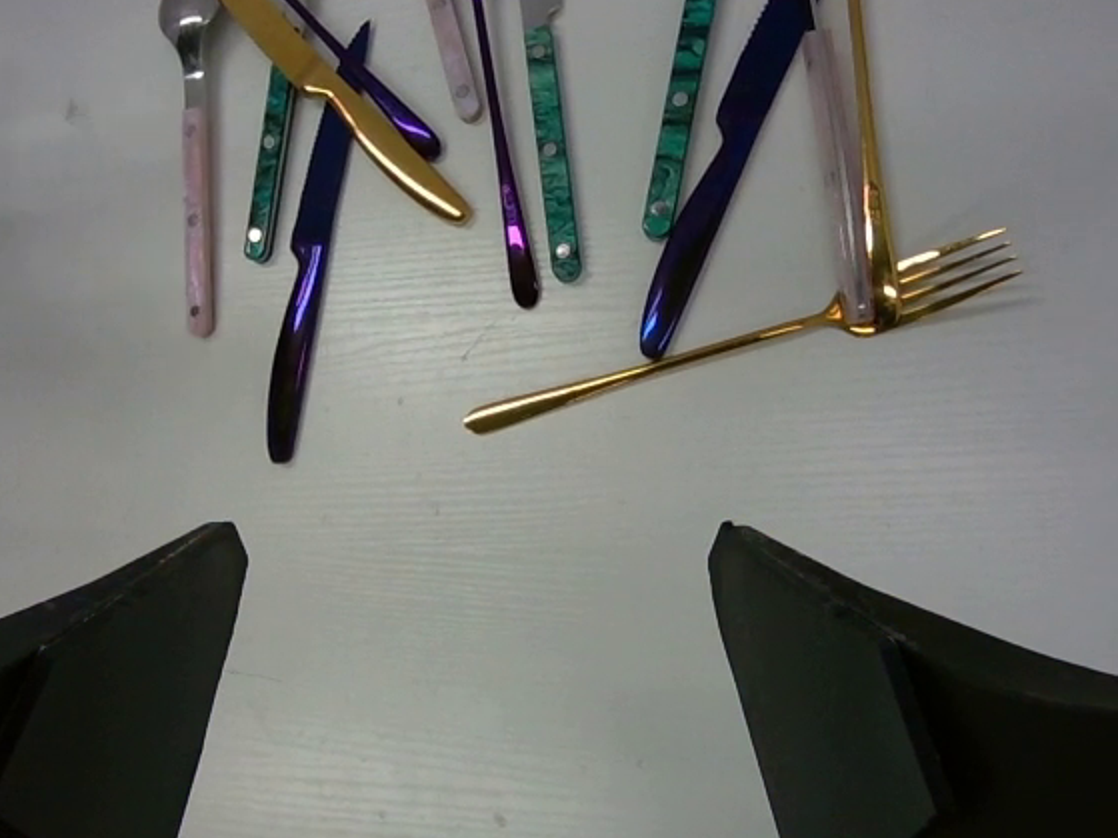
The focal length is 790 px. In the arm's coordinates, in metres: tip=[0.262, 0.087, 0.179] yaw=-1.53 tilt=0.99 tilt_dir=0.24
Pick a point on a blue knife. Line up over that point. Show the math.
Blue knife: at (783, 25)
Spot straight below the gripper: (612, 527)
Offset right in the image ≈ 0.075 m
Offset up in the image ≈ 0.199 m
Image right, in the arm's axes = (cos(yaw), sin(yaw)) = (cos(-1.53), sin(-1.53)) = (0.041, -0.999)
Image up, in the arm's axes = (-sin(yaw), cos(yaw)) = (0.999, 0.041)
Move = offset right * image right + offset up * image up = 0.075 * (0.041, -0.999) + 0.199 * (0.999, 0.041) = (0.202, -0.067) m
New position = tip + move = (0.262, 0.087) + (0.202, -0.067) = (0.464, 0.020) m
Distance to move = sqrt(0.202^2 + (-0.067)^2) = 0.213 m
Lined up before the move (within 0.02 m)? 0.213 >= 0.02, so no
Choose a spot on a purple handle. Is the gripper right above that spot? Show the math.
Purple handle: at (525, 283)
Spot straight below the gripper: (612, 527)
Offset right in the image ≈ -0.034 m
Offset up in the image ≈ 0.104 m
Image right, in the arm's axes = (cos(yaw), sin(yaw)) = (cos(-1.53), sin(-1.53)) = (0.041, -0.999)
Image up, in the arm's axes = (-sin(yaw), cos(yaw)) = (0.999, 0.041)
Move = offset right * image right + offset up * image up = -0.034 * (0.041, -0.999) + 0.104 * (0.999, 0.041) = (0.103, 0.038) m
New position = tip + move = (0.262, 0.087) + (0.103, 0.038) = (0.365, 0.125) m
Distance to move = sqrt(0.103^2 + 0.038^2) = 0.110 m
Lined up (within 0.02 m)? 0.110 >= 0.02, so no
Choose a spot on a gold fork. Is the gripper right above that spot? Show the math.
Gold fork: at (933, 275)
Spot straight below the gripper: (612, 527)
Offset right in the image ≈ 0.122 m
Offset up in the image ≈ 0.093 m
Image right, in the arm's axes = (cos(yaw), sin(yaw)) = (cos(-1.53), sin(-1.53)) = (0.041, -0.999)
Image up, in the arm's axes = (-sin(yaw), cos(yaw)) = (0.999, 0.041)
Move = offset right * image right + offset up * image up = 0.122 * (0.041, -0.999) + 0.093 * (0.999, 0.041) = (0.098, -0.118) m
New position = tip + move = (0.262, 0.087) + (0.098, -0.118) = (0.360, -0.031) m
Distance to move = sqrt(0.098^2 + (-0.118)^2) = 0.153 m
Lined up (within 0.02 m)? 0.153 >= 0.02, so no
